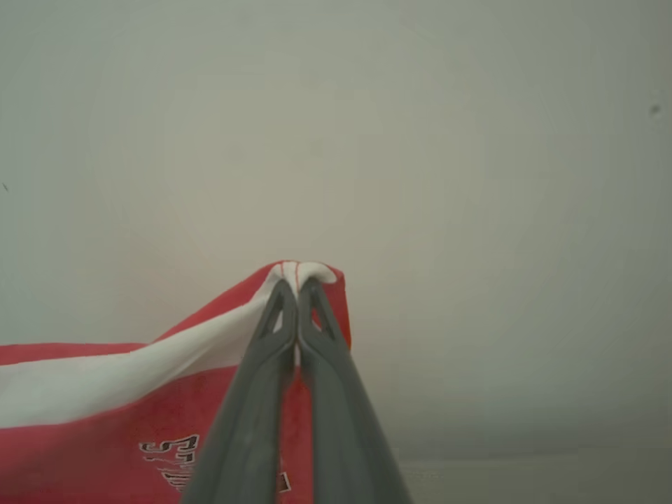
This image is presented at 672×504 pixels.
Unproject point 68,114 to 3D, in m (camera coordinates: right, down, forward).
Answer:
(-0.256, -0.133, 0.314)

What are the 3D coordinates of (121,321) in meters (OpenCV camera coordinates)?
(-0.253, 0.081, 0.379)

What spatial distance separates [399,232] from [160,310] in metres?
0.273

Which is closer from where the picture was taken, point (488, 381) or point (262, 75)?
point (262, 75)

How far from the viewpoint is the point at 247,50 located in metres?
0.284

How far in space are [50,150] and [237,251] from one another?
215 mm

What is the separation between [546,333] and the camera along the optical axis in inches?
13.00

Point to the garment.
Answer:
[36,414]

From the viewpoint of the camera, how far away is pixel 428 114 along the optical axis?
286mm

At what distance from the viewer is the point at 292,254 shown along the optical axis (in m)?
0.332

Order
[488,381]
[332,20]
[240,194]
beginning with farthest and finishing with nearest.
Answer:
[488,381] > [240,194] > [332,20]

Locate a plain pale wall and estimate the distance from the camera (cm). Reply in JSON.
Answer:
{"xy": [310, 140], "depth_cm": 30.0}

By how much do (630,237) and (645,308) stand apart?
0.070 m

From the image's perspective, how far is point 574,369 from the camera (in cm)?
34.8

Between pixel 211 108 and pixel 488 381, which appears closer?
pixel 211 108

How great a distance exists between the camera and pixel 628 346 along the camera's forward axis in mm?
326

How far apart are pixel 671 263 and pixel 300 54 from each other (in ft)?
1.158

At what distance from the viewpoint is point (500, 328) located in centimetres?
33.5

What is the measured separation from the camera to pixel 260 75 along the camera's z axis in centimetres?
28.9
